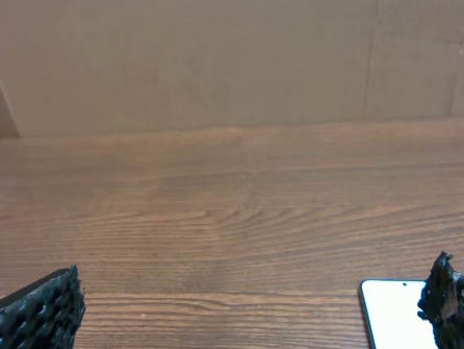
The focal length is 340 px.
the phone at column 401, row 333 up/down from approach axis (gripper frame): down by 15.1 centimeters
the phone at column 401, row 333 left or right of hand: right
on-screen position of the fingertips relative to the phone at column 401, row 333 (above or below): above
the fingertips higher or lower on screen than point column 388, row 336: higher
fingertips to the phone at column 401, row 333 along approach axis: 10.2 centimeters
